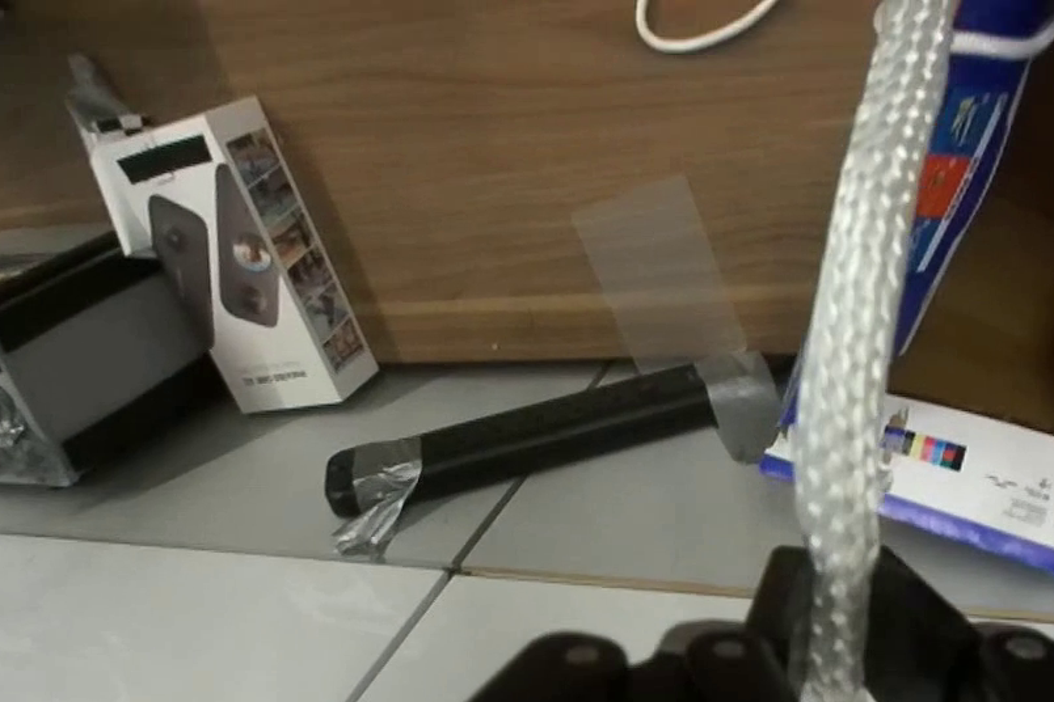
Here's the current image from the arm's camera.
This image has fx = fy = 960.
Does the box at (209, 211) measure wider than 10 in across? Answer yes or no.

No.

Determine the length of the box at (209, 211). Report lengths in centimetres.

23.0

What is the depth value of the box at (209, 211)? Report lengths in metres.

0.725

